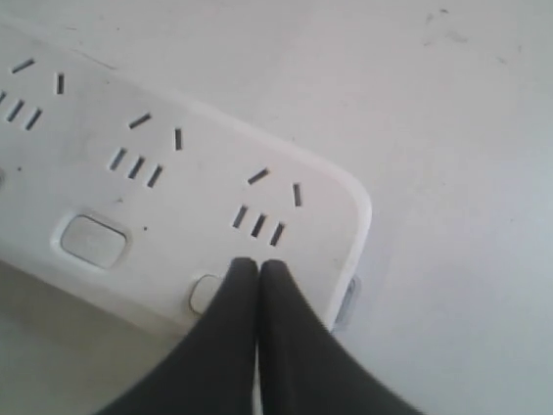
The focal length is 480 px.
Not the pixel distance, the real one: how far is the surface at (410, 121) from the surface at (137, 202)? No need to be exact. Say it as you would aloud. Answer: Eleven centimetres.
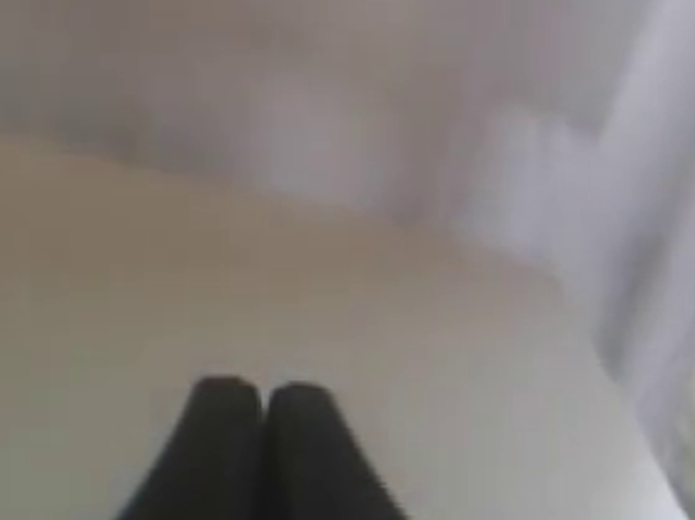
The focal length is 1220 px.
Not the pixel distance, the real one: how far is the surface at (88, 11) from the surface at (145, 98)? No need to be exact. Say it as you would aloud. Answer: Six centimetres.
